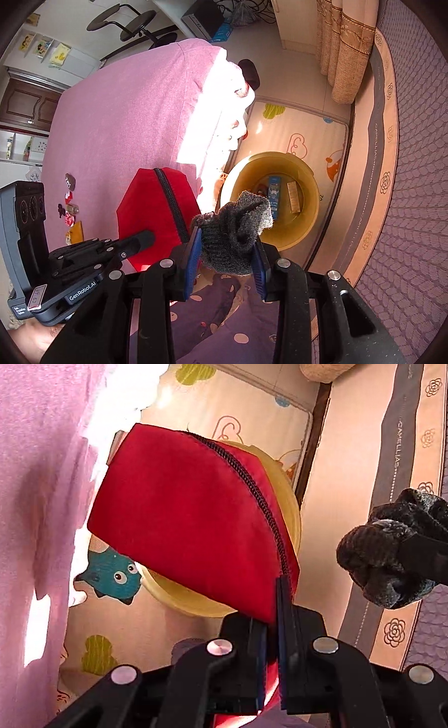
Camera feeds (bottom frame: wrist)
<question>how much further is the surface at (349,512) than the surface at (417,525) from the cam
Report lengths in cm. No need to be exact. Digits only.</question>
<answer>41</answer>
<question>Compare the depth of the surface at (408,364) and the surface at (23,622); which is closer to the camera?</question>
<answer>surface at (23,622)</answer>
<question>Estimate depth: the surface at (298,709). Report lengths in cm. No need to be exact. Digits only.</question>
<answer>7</answer>
<question>Depth to the surface at (228,670), please. Report lengths in cm. No need to be exact. Digits only.</question>
<answer>8</answer>
<question>Depth to the surface at (278,407), please. Report lengths in cm. No need to be exact. Digits only.</question>
<answer>79</answer>
